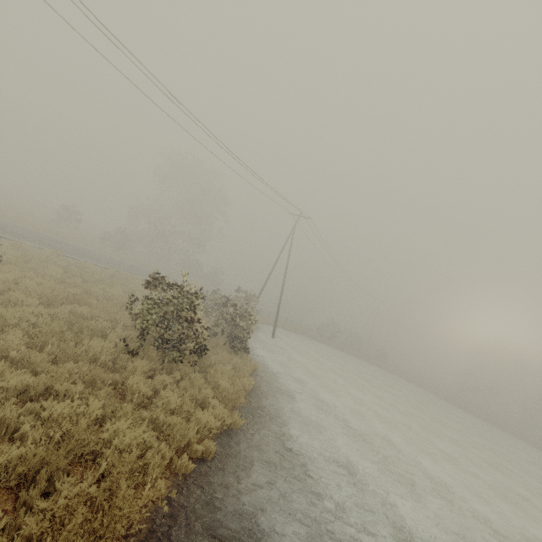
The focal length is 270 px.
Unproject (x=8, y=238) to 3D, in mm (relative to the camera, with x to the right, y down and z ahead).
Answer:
(-15362, -1911, 15883)

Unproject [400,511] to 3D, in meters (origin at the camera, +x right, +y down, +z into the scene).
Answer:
(3.55, 6.57, 7.39)

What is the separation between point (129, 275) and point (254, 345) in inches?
412

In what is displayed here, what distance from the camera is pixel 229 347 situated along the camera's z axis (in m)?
13.3

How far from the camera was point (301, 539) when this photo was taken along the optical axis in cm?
498

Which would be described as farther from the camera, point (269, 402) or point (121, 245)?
point (121, 245)

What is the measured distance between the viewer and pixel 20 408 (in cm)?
493

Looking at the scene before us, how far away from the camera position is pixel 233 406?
28.2ft

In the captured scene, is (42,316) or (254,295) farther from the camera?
(254,295)

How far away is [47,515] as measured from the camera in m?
3.04

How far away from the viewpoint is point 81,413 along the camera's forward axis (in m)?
5.00

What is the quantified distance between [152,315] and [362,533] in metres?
7.32

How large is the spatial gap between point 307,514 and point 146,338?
615 centimetres

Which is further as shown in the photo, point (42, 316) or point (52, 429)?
point (42, 316)

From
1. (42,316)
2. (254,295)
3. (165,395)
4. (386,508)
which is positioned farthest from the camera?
(254,295)

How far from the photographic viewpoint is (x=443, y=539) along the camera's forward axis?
280 inches

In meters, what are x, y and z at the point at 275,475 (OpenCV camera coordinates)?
(0.11, 4.81, 6.37)

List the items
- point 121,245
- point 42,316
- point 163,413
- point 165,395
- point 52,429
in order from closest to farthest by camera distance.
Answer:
point 52,429 → point 163,413 → point 165,395 → point 42,316 → point 121,245

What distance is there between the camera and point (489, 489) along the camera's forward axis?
1274 cm
